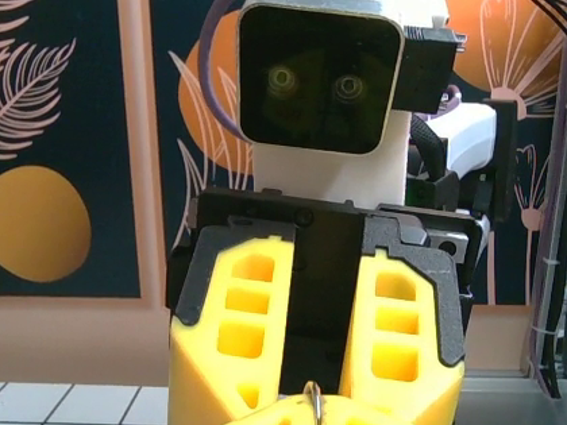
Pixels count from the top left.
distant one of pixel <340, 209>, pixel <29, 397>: pixel <29, 397>
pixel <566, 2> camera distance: 60.4 cm
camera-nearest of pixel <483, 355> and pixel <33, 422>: pixel <33, 422>
